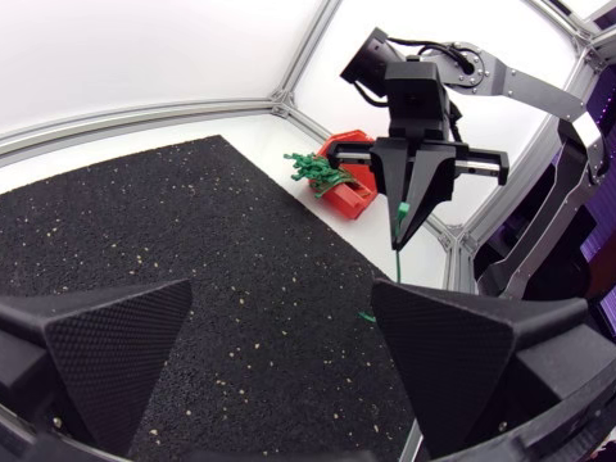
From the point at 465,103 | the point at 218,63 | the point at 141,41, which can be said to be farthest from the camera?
the point at 465,103

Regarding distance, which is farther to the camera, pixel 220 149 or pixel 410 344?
pixel 220 149

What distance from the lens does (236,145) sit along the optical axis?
61.2 cm

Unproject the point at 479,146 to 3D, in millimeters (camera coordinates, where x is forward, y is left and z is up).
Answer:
(680, -479, 219)

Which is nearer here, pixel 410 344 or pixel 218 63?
pixel 410 344

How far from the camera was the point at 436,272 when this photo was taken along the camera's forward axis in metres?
0.656

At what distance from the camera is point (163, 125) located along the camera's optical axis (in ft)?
1.725

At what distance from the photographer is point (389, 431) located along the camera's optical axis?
293 mm

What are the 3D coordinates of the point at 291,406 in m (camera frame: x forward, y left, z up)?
(0.270, 0.013, -0.187)

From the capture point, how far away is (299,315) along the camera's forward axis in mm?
365

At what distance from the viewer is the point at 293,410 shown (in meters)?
0.267

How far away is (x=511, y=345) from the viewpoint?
42 millimetres

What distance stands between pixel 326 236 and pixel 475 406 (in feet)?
1.529

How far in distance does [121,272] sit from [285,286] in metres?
0.211

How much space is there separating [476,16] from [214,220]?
824 millimetres

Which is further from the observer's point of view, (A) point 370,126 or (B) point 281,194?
(A) point 370,126

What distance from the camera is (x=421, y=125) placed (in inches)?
8.42

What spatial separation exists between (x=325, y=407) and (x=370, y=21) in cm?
90.0

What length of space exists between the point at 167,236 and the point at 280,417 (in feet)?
0.839

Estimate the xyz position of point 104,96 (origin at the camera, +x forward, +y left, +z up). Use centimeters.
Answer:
(39.7, 37.1, 24.3)

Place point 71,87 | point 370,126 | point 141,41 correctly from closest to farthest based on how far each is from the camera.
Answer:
point 71,87
point 141,41
point 370,126

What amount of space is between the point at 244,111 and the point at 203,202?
43.2 cm

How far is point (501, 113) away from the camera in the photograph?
612 mm
